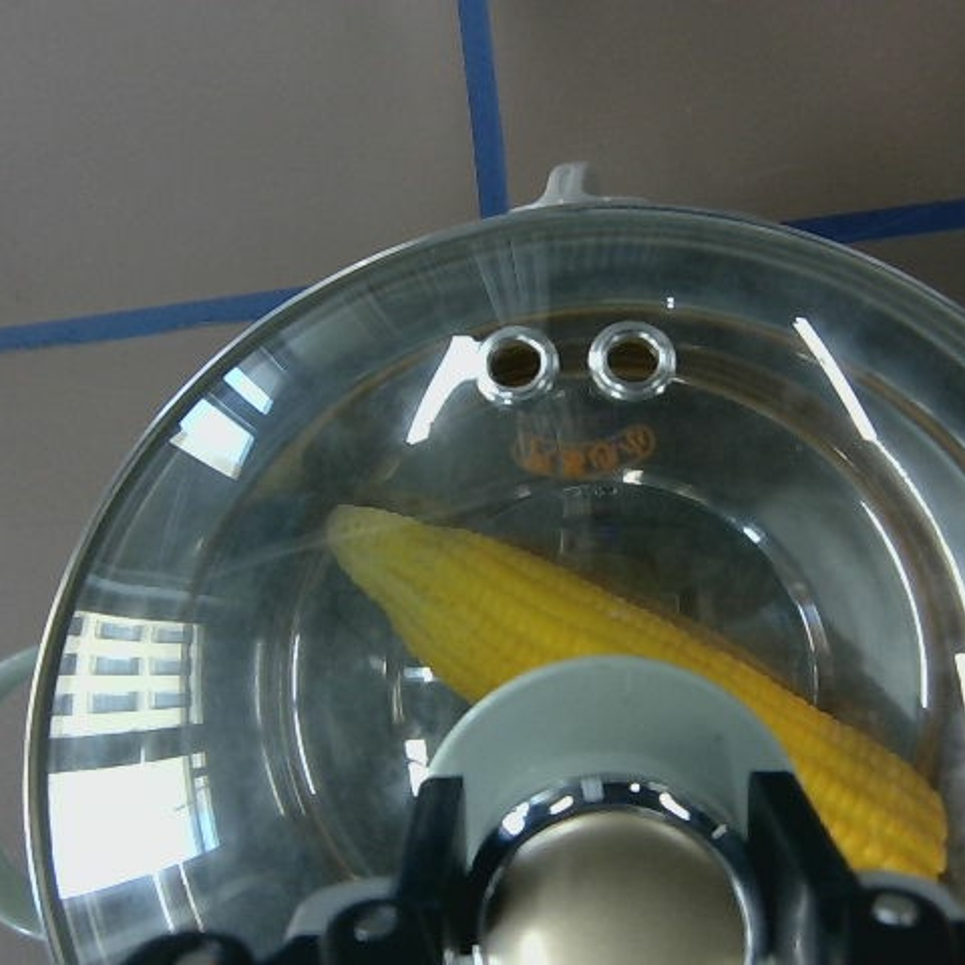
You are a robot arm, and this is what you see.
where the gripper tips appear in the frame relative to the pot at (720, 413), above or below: below
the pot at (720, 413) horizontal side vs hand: right
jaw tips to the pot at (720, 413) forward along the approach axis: 9.9 cm
